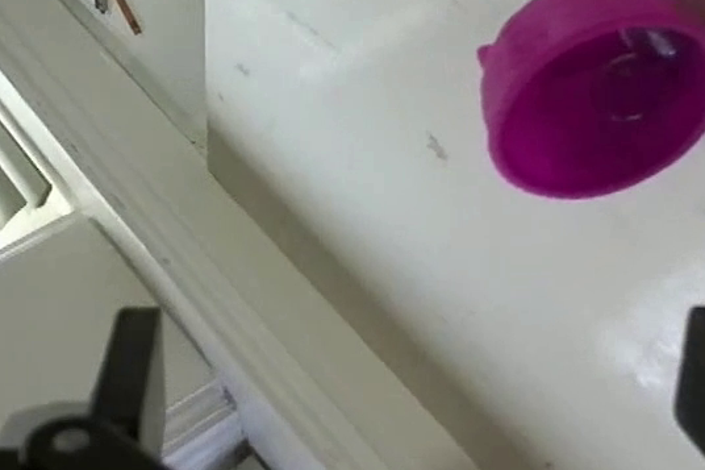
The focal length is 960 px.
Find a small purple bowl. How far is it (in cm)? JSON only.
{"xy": [579, 109], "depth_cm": 26.1}
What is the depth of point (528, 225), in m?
0.345
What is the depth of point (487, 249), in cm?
37.3
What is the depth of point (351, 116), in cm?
40.8
